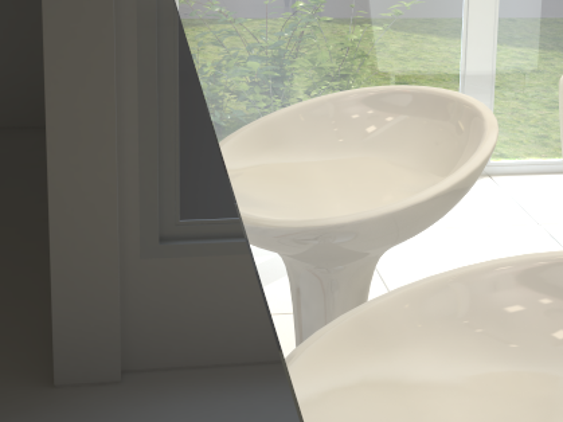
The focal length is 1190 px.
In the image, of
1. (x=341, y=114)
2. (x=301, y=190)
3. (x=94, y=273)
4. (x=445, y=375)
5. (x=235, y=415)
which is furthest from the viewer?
(x=341, y=114)

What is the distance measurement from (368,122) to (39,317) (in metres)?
1.44

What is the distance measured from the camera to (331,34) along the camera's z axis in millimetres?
4720

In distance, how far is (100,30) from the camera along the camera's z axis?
3.84ft

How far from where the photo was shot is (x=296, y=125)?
75.5 inches

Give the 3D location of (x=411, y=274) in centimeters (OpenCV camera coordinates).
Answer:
(43, 21, 389)

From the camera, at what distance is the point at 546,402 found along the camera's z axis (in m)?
1.11

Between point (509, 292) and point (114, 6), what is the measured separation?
531 millimetres

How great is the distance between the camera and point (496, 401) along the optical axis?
3.70ft

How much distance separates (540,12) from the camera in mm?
4803

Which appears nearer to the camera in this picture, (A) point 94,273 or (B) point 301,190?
(A) point 94,273

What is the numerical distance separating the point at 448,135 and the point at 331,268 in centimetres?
29

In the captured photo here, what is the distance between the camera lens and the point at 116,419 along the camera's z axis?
42 cm

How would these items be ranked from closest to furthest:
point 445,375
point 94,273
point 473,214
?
1. point 94,273
2. point 445,375
3. point 473,214

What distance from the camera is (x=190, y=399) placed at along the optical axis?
1.43 ft

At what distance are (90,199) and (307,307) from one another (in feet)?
3.68

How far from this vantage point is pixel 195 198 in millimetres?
659

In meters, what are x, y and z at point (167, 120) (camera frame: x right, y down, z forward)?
(-0.08, -0.06, 0.83)

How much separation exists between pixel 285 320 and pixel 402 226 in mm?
1997

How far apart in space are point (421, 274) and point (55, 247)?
3362 mm

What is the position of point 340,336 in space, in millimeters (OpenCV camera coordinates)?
(60, 125, 1203)

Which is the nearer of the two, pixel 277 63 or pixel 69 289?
pixel 69 289

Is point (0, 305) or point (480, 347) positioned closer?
point (0, 305)
